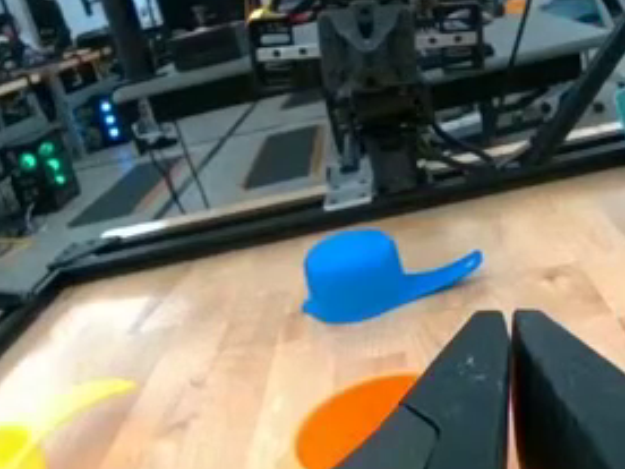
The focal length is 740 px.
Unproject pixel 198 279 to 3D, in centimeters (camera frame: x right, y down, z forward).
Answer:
(-10.4, 4.3, 72.6)

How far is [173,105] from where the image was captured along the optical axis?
3.907ft

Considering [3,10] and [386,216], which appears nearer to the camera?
[386,216]

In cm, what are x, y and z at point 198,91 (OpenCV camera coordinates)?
(-16.9, -21.9, 116.9)

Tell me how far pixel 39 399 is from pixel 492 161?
47.5 cm

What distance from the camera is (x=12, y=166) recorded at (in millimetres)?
4956

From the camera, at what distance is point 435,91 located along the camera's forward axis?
108.6 centimetres

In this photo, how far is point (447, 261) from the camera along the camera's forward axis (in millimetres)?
607

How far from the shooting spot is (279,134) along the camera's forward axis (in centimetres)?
489.4

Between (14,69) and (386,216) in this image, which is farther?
(14,69)

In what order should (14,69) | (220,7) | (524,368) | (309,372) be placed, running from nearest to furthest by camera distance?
(524,368) < (309,372) < (220,7) < (14,69)

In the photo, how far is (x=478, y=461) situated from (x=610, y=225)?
574 mm

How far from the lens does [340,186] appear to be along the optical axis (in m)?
0.813

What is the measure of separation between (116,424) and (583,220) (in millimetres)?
396

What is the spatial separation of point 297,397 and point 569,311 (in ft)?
0.614

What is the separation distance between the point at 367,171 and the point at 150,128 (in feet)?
2.198

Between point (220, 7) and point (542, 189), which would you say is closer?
point (542, 189)

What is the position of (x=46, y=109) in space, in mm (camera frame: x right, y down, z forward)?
(-1874, -898, 5662)

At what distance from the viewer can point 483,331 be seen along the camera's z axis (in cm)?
9.6

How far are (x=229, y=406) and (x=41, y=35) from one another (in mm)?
5515

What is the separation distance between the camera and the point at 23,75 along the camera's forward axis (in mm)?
5120

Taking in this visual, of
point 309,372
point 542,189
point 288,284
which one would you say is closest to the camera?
point 309,372

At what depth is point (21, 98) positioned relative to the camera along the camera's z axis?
5.345m
